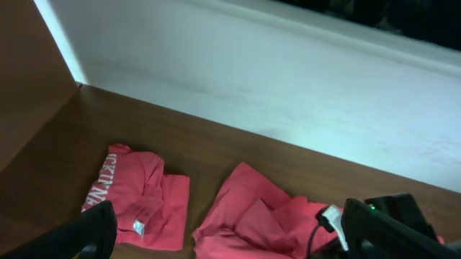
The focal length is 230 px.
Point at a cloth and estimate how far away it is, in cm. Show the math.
Location: (146, 193)
Opposite edges: (90, 188), (186, 206)
Size in the image = sqrt((186 - 90)^2 + (206 - 188)^2) = 98 px
Physical size ≈ 22.1 cm
Depth = focal length * physical size / size in the image = 230 * 22.1 / 98 = 51.9 cm
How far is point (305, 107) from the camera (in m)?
0.63
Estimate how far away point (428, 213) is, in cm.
69.5
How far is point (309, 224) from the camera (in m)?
0.61
